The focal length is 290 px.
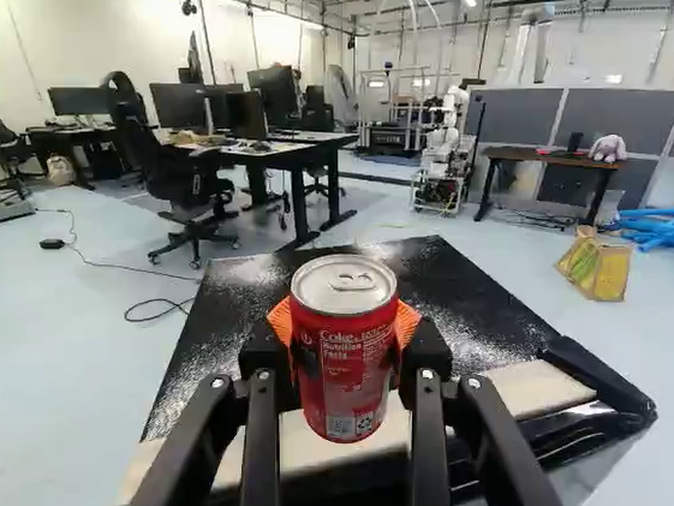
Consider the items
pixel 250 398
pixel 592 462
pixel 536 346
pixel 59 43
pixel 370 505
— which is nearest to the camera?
pixel 250 398

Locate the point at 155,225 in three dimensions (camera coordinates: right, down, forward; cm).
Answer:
(-178.2, -26.8, 286.5)

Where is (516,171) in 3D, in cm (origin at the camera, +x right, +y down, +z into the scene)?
(188.0, -85.6, 297.5)

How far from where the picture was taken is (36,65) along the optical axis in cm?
396.7

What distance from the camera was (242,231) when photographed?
2718 mm

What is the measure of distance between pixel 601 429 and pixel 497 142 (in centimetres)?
338.4

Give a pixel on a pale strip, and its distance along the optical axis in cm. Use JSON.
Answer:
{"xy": [526, 388], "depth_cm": 28.0}

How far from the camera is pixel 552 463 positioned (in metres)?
0.241

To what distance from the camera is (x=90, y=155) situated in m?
4.437

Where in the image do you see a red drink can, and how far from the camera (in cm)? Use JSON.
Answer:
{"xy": [341, 379], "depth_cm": 15.0}

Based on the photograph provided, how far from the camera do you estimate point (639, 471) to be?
866mm

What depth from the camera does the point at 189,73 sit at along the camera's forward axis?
12.003 ft

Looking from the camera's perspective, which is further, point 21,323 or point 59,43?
point 59,43

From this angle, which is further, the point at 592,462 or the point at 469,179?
the point at 469,179

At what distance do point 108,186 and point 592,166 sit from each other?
5716 millimetres

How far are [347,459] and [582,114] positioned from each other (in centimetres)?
354.5

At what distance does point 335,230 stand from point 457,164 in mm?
1462

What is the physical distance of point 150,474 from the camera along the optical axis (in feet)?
0.292

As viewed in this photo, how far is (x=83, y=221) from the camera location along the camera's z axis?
2.969 m
